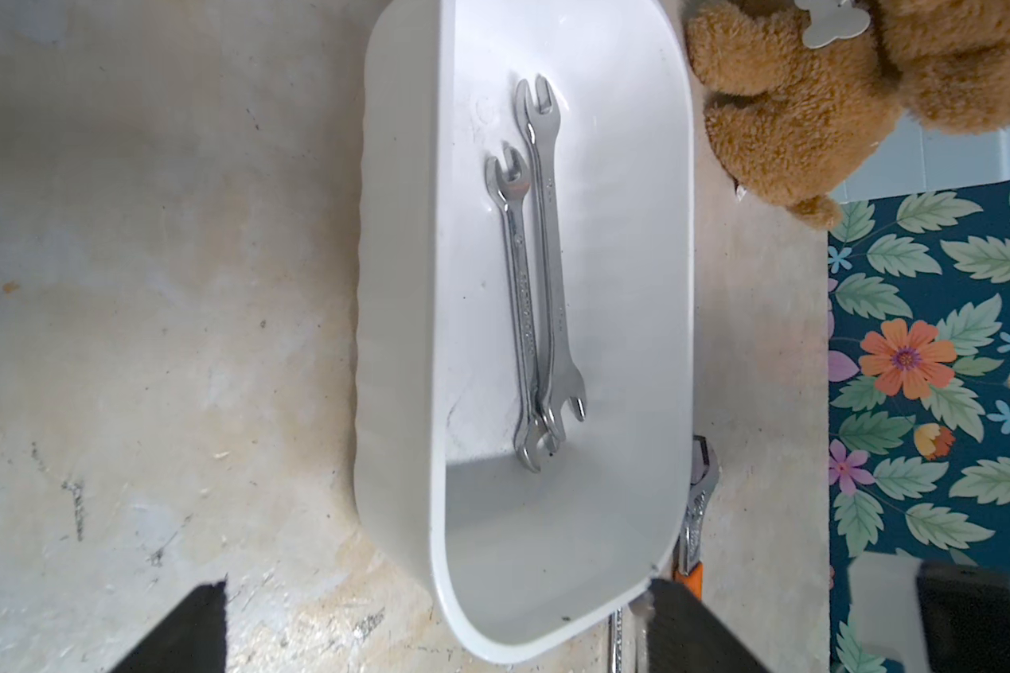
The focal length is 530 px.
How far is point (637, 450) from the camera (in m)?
0.250
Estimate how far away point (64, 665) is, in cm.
14.7
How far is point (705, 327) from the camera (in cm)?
41.8
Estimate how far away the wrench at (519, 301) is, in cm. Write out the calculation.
True size ~ 15.1 cm
Opposite edges: (505, 146), (535, 471)
Size in pixels = sqrt((535 - 505)**2 + (471 - 146)**2) = 326 px
Distance = focal length * true size / size in pixels = 530 * 15.1 / 326 = 24.5 cm
